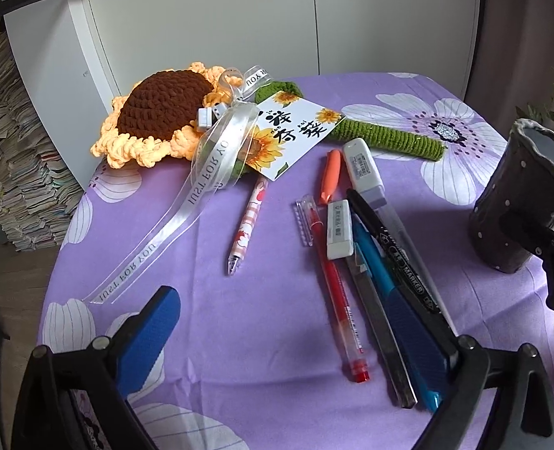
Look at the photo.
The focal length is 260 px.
Depth-wise, the point at 316,116 or the point at 107,321: which comes first?
The point at 107,321.
please estimate depth for the point at 398,23
44.7 cm.
Check if the point at 153,356 is closer to camera than the point at 223,49.
Yes.
How far off is the point at 269,171 from whoever took this picture?
20.3 cm.
please estimate depth for the point at 115,200
24.6 cm.
